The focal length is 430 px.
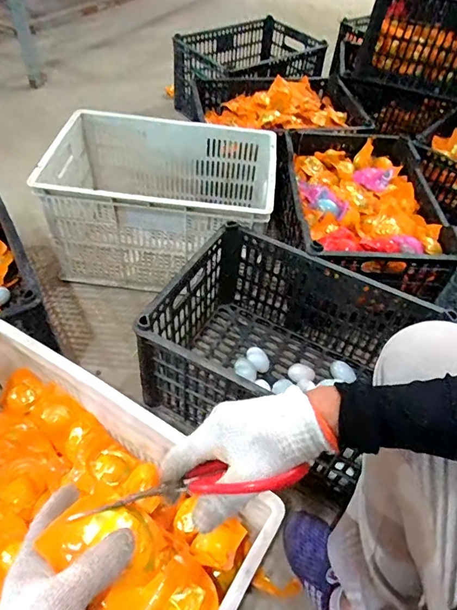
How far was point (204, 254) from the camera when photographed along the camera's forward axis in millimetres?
788

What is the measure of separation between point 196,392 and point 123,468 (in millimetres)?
172

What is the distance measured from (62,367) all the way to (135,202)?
0.379m

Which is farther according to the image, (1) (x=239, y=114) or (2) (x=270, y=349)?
(1) (x=239, y=114)

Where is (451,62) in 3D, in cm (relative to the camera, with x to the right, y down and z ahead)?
(63.0, -68.2, 122.7)

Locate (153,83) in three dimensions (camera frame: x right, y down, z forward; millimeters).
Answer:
(-330, -968, 1904)

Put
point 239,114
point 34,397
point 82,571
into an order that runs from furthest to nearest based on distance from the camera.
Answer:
point 239,114
point 34,397
point 82,571

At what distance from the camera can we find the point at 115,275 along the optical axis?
100.0cm

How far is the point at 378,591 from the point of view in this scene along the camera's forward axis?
19.00 inches

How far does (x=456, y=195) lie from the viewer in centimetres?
106.8

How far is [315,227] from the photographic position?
2.990 ft

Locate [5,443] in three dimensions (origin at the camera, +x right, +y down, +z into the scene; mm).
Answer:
(-329, 205, 643)

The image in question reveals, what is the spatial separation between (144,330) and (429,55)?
46.82 inches

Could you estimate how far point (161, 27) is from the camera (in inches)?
70.11

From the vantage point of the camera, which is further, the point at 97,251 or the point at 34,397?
the point at 97,251

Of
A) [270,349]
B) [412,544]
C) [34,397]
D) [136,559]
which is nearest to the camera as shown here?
[136,559]

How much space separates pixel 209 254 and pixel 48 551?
0.571 meters

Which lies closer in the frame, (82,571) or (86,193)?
(82,571)

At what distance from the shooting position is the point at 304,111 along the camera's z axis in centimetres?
115.6

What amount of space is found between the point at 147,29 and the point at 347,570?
6.422 feet

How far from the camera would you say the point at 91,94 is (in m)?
1.585

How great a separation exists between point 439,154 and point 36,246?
100.5 centimetres

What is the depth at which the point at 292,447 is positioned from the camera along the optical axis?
33.4cm
